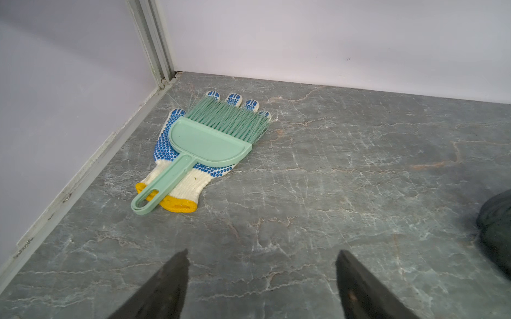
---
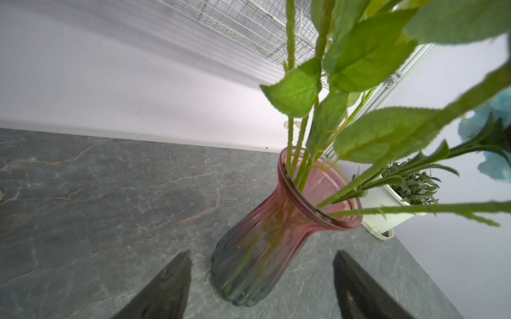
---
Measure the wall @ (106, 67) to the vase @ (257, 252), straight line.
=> 373mm
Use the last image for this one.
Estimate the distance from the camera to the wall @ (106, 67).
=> Around 318mm.
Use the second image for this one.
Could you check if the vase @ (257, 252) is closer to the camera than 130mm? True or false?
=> false
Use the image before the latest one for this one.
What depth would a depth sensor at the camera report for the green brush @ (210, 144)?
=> The depth is 247mm.
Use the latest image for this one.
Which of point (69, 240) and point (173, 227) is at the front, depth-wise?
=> Going with point (69, 240).
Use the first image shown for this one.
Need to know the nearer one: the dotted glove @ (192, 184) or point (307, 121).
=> The dotted glove @ (192, 184), by the look of it.
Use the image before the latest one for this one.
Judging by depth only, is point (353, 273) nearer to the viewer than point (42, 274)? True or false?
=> true
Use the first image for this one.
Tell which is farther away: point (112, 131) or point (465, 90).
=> Point (465, 90) lies farther out.
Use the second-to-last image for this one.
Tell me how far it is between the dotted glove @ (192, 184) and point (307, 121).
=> Roughly 201mm.
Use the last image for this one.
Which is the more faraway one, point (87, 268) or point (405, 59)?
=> It's point (87, 268).
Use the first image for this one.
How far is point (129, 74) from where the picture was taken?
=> Roughly 334mm.
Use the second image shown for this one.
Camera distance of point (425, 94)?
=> Somewhere near 629mm.
